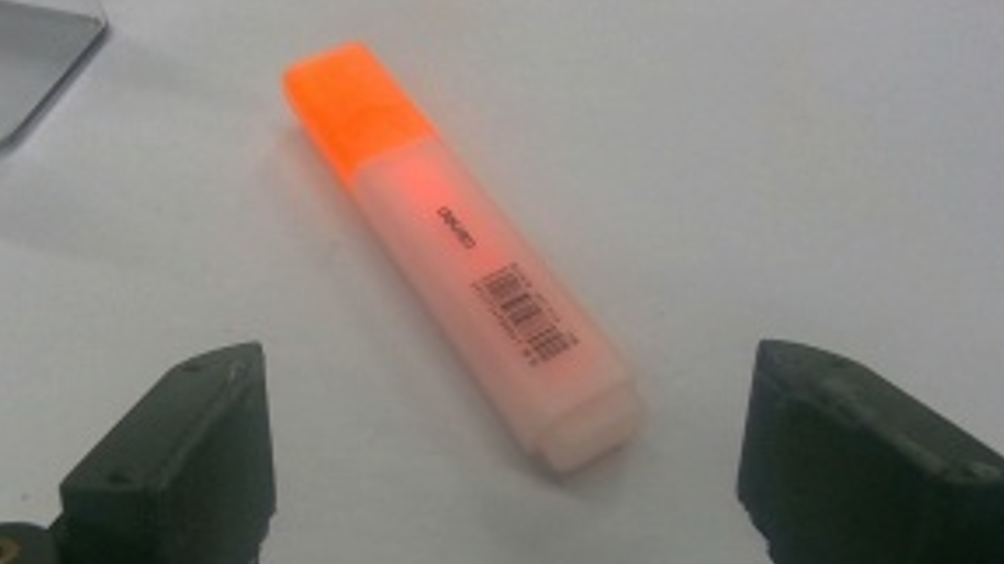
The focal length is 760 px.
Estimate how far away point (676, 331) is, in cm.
16.3
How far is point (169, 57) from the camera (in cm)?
21.3
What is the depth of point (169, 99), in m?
0.204
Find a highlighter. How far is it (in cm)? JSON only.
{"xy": [554, 376], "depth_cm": 13.9}
